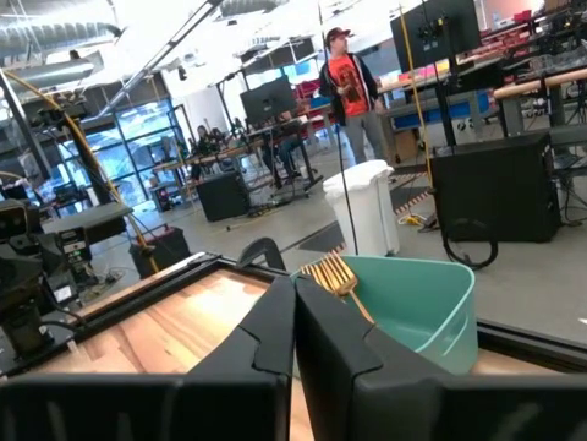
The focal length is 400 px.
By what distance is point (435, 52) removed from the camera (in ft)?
9.168

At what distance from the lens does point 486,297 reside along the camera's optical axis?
1869mm

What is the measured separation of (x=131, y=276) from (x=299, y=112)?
8.670ft

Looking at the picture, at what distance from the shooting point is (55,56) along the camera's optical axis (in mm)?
4672

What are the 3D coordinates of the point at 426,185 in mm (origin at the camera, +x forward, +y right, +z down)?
(3874, 1244, -329)

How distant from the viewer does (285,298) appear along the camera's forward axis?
9.0 cm

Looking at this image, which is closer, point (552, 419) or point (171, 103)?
point (552, 419)

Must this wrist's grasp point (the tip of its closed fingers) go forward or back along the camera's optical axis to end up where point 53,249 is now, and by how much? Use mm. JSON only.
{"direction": "forward", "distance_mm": 386}

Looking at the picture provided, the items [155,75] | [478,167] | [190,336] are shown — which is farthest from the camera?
[155,75]

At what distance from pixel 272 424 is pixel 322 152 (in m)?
5.646

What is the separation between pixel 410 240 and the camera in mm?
2768

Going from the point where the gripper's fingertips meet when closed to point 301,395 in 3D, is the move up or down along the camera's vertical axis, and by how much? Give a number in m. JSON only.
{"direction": "down", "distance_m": 0.154}

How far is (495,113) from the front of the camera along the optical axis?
313.2 cm

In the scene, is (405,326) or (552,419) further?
(405,326)

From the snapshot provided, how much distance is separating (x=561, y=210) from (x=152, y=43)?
15.424 feet

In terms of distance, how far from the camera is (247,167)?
520.5 cm

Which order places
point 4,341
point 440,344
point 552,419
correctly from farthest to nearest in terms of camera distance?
point 4,341 → point 440,344 → point 552,419

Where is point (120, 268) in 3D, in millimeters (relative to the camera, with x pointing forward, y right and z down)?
(3741, -1693, 472)

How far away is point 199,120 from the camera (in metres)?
5.469

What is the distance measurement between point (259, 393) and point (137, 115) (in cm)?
568.7

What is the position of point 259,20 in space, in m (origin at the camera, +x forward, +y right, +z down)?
(5.278, -0.457, -2.669)

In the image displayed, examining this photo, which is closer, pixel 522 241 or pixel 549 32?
pixel 522 241

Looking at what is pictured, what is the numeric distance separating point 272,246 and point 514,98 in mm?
2146

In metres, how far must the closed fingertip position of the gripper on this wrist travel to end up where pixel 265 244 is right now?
0.667

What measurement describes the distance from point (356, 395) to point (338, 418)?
0.012m

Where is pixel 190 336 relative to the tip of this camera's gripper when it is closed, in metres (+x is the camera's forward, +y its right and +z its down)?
(0.465, -0.154, 0.152)

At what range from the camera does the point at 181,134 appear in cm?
536.4
